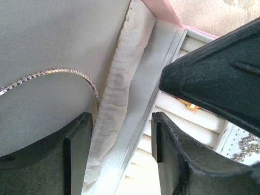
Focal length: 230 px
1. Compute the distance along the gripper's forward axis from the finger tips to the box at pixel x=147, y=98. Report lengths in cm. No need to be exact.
3 cm.
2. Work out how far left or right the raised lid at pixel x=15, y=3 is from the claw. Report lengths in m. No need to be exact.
Left 0.03 m.
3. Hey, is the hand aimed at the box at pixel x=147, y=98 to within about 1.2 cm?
No.
